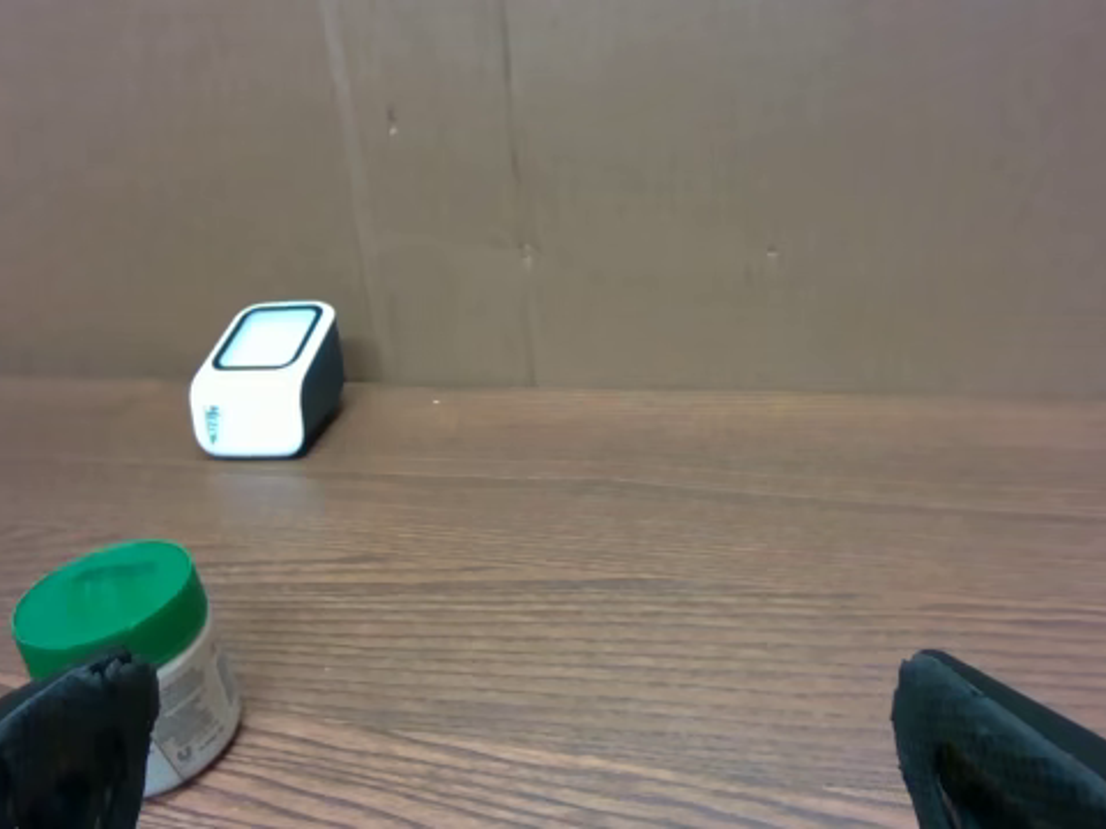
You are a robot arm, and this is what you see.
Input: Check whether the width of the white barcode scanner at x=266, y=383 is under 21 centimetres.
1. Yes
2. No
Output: 1.
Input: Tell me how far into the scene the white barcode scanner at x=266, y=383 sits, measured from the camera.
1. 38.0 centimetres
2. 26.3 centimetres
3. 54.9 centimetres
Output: 3.
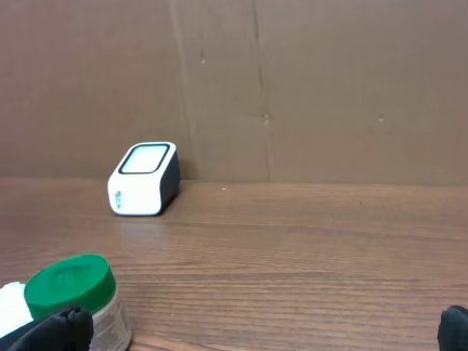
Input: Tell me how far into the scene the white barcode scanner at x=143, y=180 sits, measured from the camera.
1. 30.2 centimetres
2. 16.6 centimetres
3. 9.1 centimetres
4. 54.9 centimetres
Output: 4.
